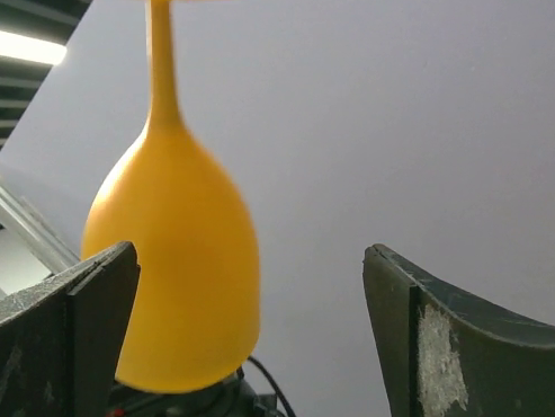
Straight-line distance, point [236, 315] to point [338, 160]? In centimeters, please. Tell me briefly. roughly 42.5 centimetres
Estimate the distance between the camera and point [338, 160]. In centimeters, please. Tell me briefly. Around 58.4 centimetres.
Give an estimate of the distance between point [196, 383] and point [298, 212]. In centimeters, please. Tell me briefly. Close to 43.9 centimetres.
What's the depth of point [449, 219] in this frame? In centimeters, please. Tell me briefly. 56.4 centimetres.
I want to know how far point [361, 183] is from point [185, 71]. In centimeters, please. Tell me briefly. Best guess: 28.9 centimetres.
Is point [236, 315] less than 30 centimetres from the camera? Yes.
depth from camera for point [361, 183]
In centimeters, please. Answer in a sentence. That's 58.3 centimetres.
